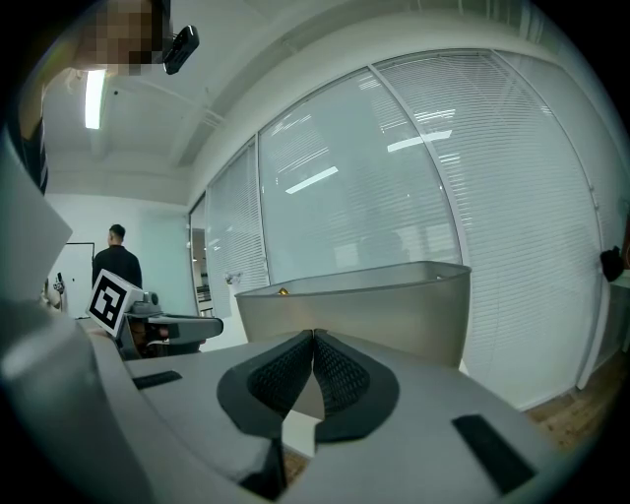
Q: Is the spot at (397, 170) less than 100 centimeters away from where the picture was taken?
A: Yes
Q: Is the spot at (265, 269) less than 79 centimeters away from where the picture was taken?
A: No
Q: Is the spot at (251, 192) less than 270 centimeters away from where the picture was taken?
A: Yes
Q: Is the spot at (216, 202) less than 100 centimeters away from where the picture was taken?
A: No
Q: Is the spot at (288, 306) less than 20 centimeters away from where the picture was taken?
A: Yes
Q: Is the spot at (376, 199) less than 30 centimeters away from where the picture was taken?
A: No
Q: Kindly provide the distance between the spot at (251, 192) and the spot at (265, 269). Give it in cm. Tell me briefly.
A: I'd say 65.5 centimeters.
